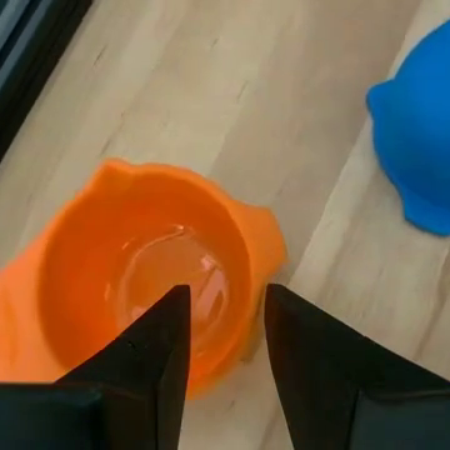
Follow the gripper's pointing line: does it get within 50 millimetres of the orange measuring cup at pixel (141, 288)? Yes.
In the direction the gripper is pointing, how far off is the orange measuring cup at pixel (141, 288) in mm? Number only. 35
